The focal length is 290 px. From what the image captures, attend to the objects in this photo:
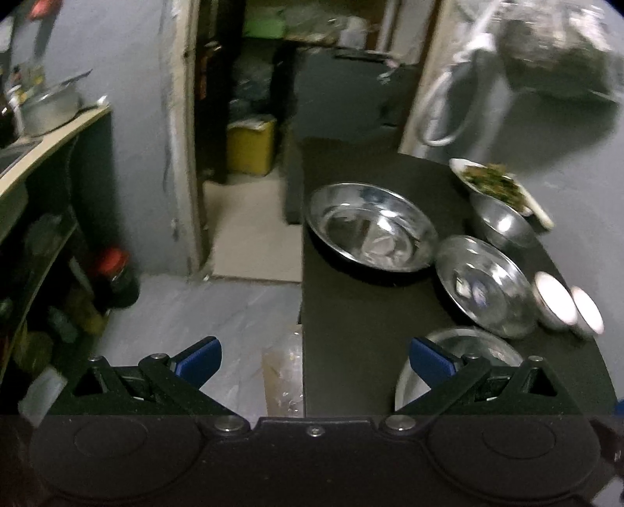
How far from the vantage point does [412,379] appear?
0.713 feet

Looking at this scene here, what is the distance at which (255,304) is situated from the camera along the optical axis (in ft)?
3.874

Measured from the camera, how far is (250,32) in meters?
1.361

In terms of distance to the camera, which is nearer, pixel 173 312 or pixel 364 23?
pixel 173 312

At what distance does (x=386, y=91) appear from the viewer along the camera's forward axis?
0.989m

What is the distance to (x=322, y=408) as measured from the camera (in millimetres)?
212

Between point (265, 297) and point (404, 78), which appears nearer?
point (404, 78)

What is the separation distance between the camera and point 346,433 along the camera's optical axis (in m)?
0.055

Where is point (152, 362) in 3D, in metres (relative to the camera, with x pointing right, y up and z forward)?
(-0.056, -0.032, 0.085)

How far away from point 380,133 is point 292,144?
39.5cm

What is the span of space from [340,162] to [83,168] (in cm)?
93.1

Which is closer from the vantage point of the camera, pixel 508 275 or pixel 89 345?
pixel 508 275

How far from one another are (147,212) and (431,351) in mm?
1106

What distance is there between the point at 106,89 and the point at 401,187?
0.894m

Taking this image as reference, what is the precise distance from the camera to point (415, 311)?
0.296 m

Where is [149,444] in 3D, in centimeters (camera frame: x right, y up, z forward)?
(-3.5, -3.6, 4.5)

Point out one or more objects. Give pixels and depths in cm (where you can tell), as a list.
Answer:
- basin [371, 226]: 37.9 cm
- pot [51, 109]

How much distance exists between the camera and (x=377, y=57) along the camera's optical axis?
3.061ft
